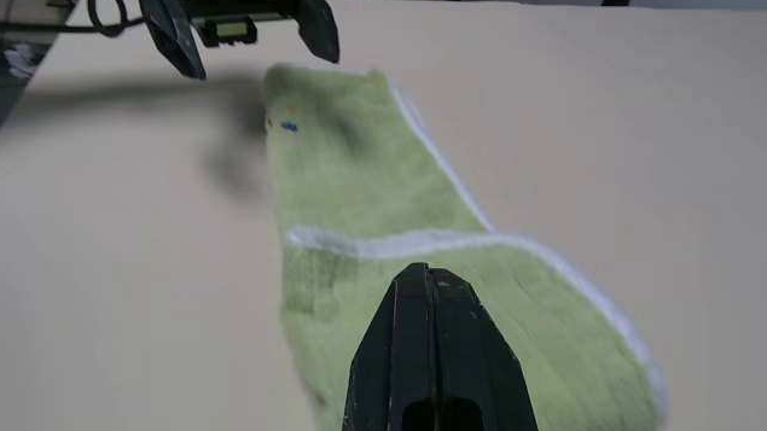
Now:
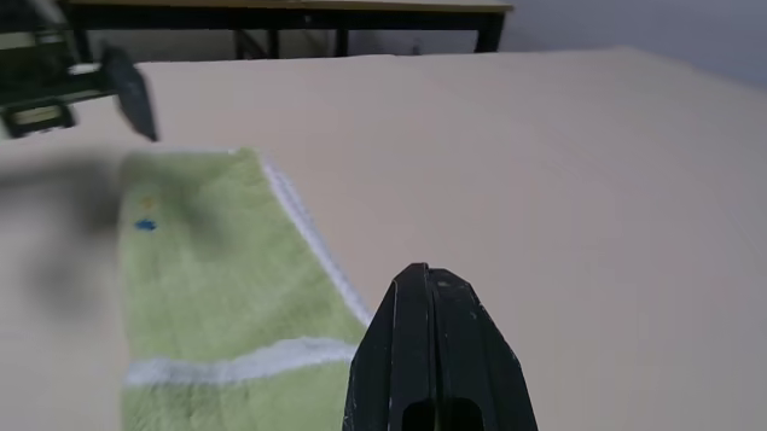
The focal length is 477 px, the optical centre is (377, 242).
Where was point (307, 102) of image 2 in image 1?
[430, 37]
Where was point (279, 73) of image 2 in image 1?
[403, 9]
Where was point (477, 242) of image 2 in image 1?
[595, 178]
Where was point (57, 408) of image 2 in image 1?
[225, 257]
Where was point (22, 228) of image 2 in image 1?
[187, 120]
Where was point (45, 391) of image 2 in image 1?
[215, 243]
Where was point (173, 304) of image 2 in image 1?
[315, 192]
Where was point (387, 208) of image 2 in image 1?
[507, 138]
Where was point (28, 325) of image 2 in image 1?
[198, 193]
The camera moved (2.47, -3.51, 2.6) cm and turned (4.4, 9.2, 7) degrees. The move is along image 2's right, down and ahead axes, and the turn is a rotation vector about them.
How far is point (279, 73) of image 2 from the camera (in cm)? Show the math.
Same point in image 1: (403, 9)
Lens distortion: small
Corrected for the turn = (403, 9) rotated by (-4.4, -9.2, -7) degrees = (301, 54)
Shift in x = 301 - 279 = 22 px
Pixels from centre = 301 - 377 = -76 px
Depth = (focal length · move right - pixels from centre · move ahead) / shift = (477 · 2.47 - (-76) · 2.6) / 22 = (1178.19 - (-197.6)) / 22 = 1375.79 / 22 = 62.5 cm
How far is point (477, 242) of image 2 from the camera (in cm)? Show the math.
Same point in image 1: (595, 178)
Lens distortion: small
Corrected for the turn = (595, 178) rotated by (-4.4, -9.2, -7) degrees = (500, 198)
Shift in y = 198 - 242 = -44 px
Pixels from centre = 198 - 242 = -44 px
Depth = (focal length · move down - pixels from centre · move ahead) / shift = (477 · (-3.51) - (-44) · 2.6) / (-44) = (-1674.27 - (-114.4)) / (-44) = -1559.87 / (-44) = 35.5 cm
